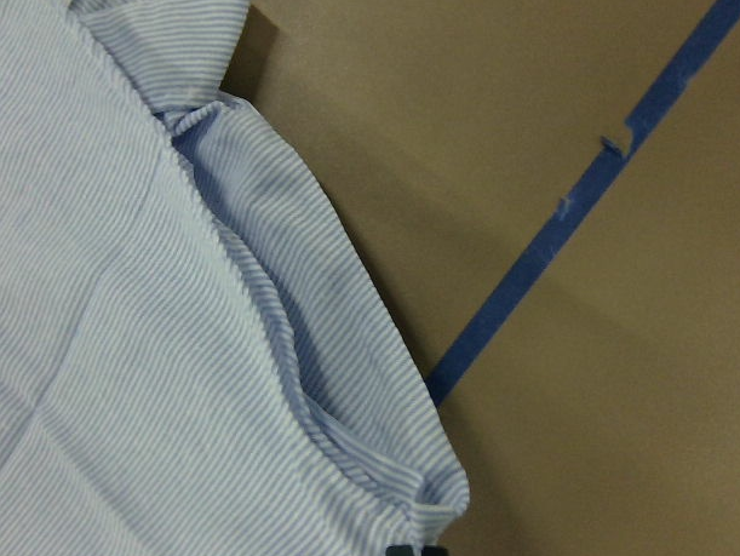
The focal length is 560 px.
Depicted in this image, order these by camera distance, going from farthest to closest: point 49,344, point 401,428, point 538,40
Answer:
point 49,344
point 538,40
point 401,428

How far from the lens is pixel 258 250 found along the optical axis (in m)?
0.21

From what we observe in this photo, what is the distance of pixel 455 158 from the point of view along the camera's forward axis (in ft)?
0.67

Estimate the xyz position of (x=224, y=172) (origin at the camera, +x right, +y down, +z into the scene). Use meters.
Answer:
(-0.057, -0.041, 0.219)

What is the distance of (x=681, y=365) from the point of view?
0.627ft

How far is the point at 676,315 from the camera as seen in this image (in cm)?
19.1

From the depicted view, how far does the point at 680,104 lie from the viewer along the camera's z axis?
192 mm

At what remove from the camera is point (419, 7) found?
207mm

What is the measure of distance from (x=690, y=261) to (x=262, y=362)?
0.15m

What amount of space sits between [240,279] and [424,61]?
0.343ft

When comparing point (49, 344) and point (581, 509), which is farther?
point (49, 344)

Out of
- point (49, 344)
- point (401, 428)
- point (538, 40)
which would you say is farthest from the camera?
point (49, 344)

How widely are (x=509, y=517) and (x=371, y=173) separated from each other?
0.442 feet

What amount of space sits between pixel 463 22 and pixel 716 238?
0.12m

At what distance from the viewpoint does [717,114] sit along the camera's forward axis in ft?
0.62

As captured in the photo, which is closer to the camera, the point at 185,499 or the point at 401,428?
the point at 401,428

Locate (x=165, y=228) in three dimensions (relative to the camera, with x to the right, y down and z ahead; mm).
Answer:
(-81, -20, 221)

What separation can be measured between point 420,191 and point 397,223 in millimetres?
14

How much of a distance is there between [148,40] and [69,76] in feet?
0.12

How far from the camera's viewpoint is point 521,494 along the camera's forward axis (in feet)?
0.66

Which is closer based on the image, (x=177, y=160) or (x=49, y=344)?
(x=177, y=160)

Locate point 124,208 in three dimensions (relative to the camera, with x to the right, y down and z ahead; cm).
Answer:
(-10.0, -2.8, 22.8)

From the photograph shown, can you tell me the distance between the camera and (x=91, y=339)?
232 millimetres
